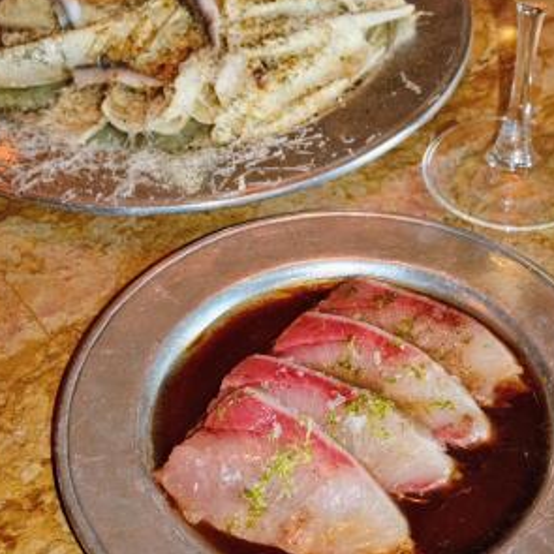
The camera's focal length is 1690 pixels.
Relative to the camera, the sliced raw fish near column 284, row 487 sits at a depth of 61.7 cm.
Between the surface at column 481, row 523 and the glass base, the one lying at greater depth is the glass base.
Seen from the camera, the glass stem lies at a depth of 78.1 cm.
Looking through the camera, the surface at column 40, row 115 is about 80.6 cm away.
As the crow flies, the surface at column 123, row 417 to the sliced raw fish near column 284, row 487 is 7.8 cm.
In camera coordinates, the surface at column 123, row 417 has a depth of 65.6 cm.
